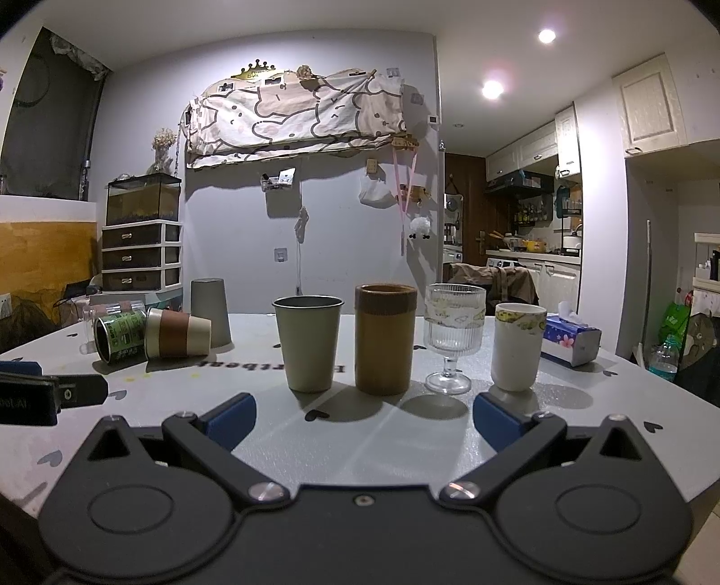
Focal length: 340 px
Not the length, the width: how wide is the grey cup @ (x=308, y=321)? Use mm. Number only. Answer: 64
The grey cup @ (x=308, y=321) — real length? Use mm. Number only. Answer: 118
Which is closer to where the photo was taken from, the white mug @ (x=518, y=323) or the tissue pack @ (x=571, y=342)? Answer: white mug
